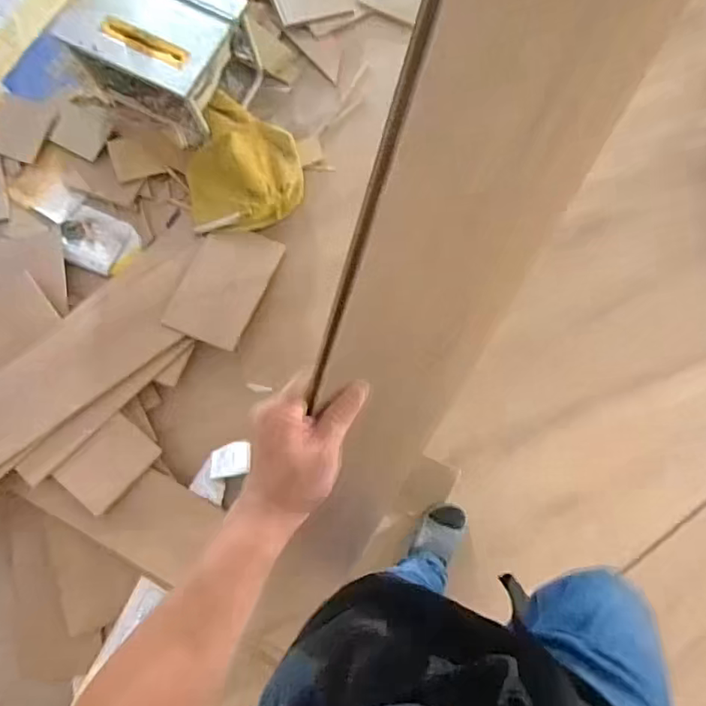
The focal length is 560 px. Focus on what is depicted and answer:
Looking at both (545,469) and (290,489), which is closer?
(290,489)

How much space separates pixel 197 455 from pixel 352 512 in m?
0.78

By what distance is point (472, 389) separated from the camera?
145.8cm

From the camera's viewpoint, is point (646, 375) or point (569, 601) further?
point (646, 375)

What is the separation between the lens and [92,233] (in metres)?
1.64

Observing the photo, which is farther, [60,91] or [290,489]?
[60,91]

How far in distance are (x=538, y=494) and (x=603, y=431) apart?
0.785 feet

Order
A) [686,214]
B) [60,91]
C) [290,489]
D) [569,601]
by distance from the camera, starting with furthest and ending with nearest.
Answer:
1. [60,91]
2. [686,214]
3. [569,601]
4. [290,489]

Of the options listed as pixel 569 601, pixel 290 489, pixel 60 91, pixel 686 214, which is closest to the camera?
pixel 290 489

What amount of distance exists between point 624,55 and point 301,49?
100.6cm

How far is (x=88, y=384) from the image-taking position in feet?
4.73

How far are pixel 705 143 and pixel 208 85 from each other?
1.31 m

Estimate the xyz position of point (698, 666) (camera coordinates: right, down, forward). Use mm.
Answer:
(874, 792, 1387)

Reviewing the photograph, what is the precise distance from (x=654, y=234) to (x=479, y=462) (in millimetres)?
746

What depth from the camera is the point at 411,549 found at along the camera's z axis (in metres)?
1.38

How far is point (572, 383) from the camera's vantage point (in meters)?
1.47

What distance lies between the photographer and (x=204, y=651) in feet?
1.26

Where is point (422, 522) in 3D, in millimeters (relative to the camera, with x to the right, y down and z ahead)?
(176, 425, 1393)

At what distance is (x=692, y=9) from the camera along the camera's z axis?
5.795 ft

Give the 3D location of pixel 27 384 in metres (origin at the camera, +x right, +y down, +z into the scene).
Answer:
(-0.796, 0.077, 1.389)

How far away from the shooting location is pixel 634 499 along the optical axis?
141.5 centimetres

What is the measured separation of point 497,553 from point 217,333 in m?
0.92

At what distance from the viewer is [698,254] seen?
141.0 cm
